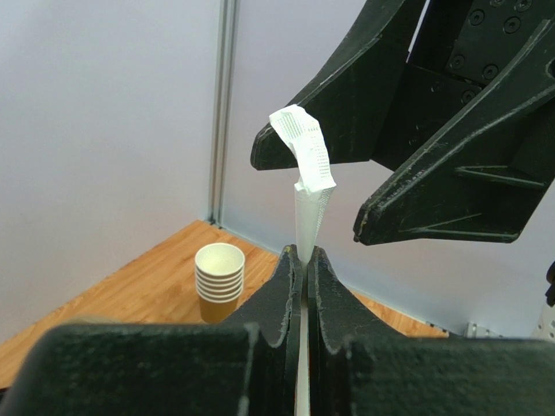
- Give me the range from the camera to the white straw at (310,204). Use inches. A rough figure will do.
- Around 5 inches.
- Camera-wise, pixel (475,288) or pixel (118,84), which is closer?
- Pretty sure it's pixel (118,84).
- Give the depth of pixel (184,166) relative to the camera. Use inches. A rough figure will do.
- It's about 37 inches away.
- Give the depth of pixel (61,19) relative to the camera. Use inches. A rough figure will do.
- That's 22 inches.
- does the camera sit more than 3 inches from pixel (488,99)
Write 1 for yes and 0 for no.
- 1
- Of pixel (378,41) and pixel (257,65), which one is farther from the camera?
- Pixel (257,65) lies farther out.
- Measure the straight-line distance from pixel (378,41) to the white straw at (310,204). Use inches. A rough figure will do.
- I'd say 3 inches.
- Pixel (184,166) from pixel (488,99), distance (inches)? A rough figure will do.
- About 34 inches apart.
